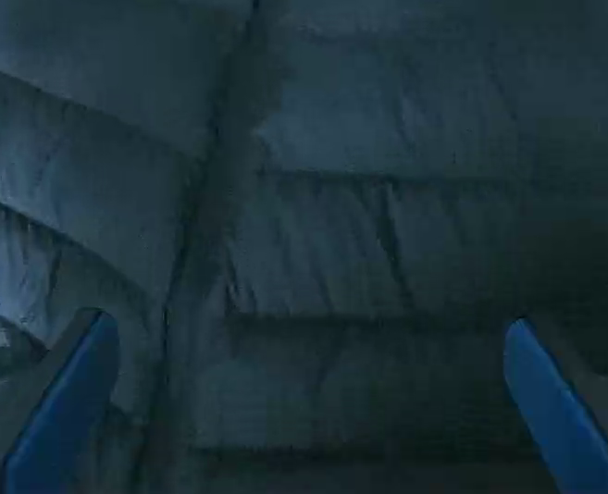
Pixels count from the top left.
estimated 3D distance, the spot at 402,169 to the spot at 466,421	11cm
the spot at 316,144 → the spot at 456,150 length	6cm
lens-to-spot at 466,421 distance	22cm
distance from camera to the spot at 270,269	23cm
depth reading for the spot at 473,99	22cm
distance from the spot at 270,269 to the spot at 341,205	4cm
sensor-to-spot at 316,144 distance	23cm
